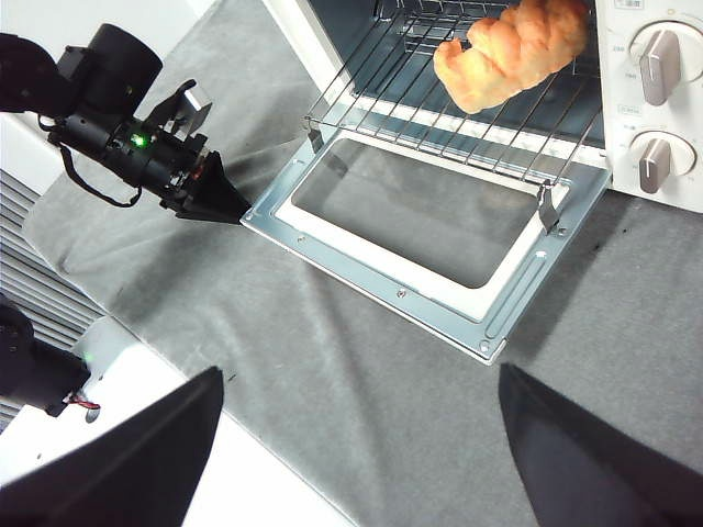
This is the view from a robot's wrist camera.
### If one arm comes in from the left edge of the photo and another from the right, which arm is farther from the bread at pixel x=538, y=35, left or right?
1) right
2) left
2)

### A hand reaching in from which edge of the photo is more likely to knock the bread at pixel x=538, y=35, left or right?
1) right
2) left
1)

